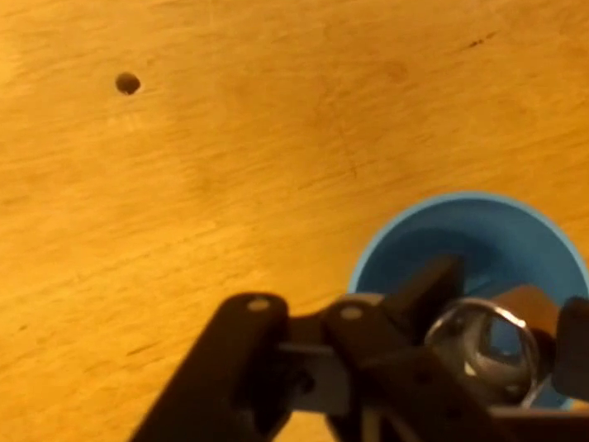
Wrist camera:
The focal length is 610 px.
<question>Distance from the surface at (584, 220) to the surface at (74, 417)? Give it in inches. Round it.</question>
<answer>9 inches.</answer>
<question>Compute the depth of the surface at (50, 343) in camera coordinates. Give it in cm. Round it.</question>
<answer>27 centimeters.</answer>
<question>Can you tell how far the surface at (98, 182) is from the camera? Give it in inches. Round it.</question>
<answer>11 inches.</answer>
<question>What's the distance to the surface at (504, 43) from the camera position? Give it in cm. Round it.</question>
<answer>26 centimeters.</answer>
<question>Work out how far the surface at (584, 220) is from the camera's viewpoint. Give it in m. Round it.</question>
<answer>0.25 meters.</answer>
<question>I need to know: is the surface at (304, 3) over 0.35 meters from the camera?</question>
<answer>No.</answer>
